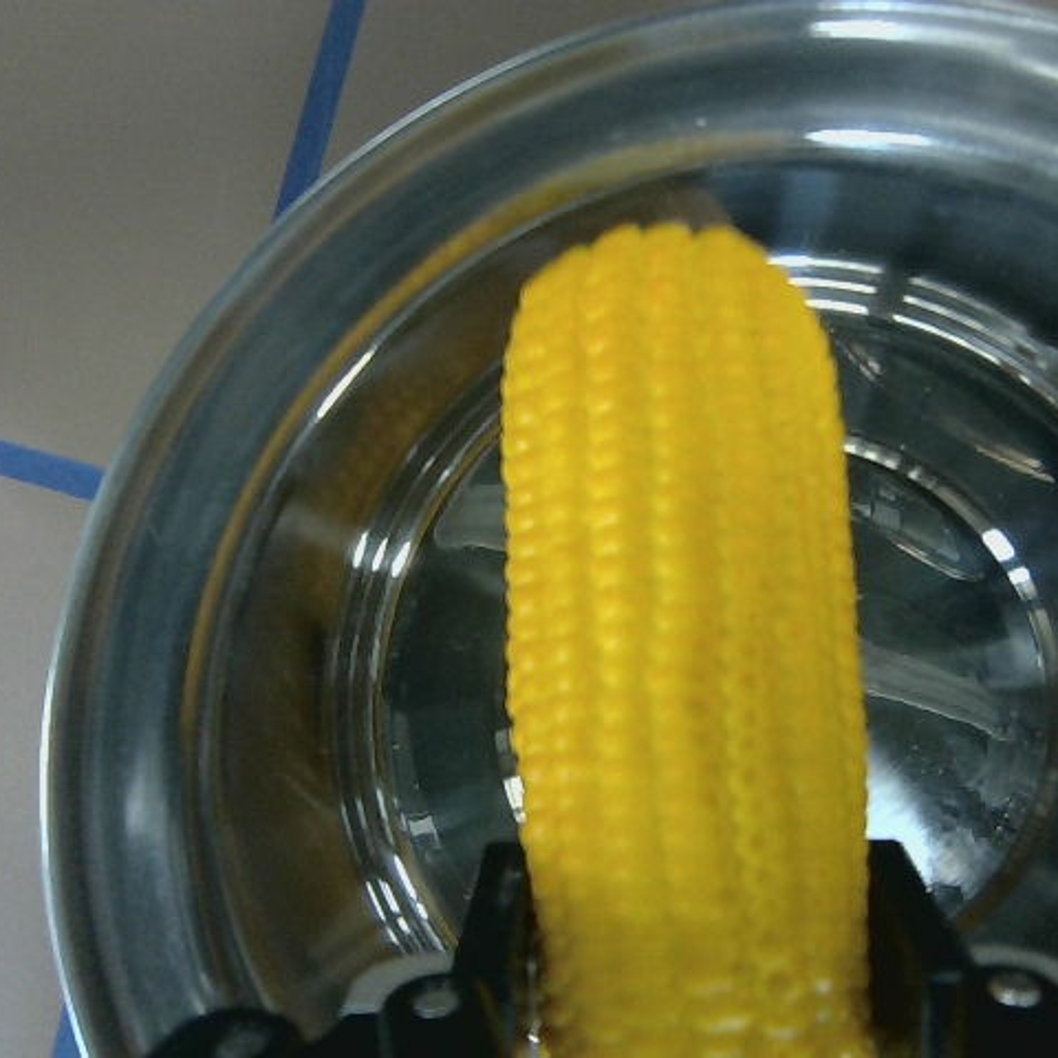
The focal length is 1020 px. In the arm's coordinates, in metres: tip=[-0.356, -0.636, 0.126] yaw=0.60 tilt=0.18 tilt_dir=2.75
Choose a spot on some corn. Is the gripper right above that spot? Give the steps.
Corn: at (684, 695)
Where the gripper would land: (688, 898)
Offset right in the picture ≈ 0.000 m
Offset up in the picture ≈ 0.035 m
Picture right, in the arm's axes = (cos(yaw), sin(yaw)) = (cos(0.60), sin(0.60)) = (0.825, 0.565)
Picture up, in the arm's axes = (-sin(yaw), cos(yaw)) = (-0.565, 0.825)
Move = offset right × picture right + offset up × picture up = 0.000 × (0.825, 0.565) + 0.035 × (-0.565, 0.825) = (-0.020, 0.029) m
Target = tip + move = (-0.356, -0.636) + (-0.020, 0.029) = (-0.376, -0.607) m
Distance to move = √((-0.020)² + 0.029²) = 0.035 m
Lined up (within 0.02 m)? 0.035 ≥ 0.02, so no
